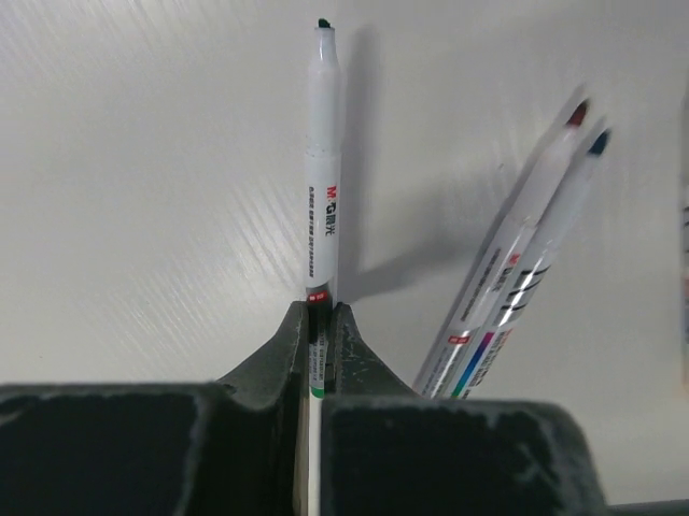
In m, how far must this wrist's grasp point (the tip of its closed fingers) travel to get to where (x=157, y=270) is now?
0.071

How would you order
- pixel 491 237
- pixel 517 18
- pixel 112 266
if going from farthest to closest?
1. pixel 112 266
2. pixel 491 237
3. pixel 517 18

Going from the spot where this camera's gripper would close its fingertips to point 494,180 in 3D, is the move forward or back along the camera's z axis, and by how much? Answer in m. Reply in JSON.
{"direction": "back", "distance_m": 0.024}

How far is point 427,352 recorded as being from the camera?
164 millimetres

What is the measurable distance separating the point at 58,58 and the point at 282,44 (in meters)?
0.064

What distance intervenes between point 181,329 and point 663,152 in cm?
17.4

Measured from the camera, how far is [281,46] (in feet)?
0.364

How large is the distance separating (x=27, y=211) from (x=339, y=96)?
4.67 inches

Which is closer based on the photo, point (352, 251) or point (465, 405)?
point (465, 405)

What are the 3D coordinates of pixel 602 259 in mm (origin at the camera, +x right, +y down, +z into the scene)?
(84, 0, 136)

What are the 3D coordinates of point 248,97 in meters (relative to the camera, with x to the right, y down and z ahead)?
(-0.027, -0.046, 0.119)

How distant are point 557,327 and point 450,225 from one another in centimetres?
5.9

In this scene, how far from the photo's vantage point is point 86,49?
11.5cm

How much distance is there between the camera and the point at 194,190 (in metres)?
0.136

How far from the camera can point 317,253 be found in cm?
12.5

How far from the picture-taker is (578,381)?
0.166 metres

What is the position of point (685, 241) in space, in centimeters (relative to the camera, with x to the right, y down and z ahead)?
(10.6, -0.6, 12.9)

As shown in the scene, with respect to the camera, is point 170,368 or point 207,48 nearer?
point 207,48

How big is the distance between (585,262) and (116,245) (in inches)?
6.35

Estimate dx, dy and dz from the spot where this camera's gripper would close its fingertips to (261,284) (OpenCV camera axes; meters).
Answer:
(-0.031, -0.010, 0.005)

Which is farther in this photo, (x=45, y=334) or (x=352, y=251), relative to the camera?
(x=45, y=334)

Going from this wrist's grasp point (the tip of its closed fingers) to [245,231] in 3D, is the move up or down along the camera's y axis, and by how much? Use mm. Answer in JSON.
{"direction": "up", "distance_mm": 29}

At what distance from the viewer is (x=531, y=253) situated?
13.1 cm

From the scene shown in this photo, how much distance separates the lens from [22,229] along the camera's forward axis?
0.150m

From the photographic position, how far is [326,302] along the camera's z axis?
5.32 inches

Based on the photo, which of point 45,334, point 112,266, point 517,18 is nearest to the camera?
point 517,18
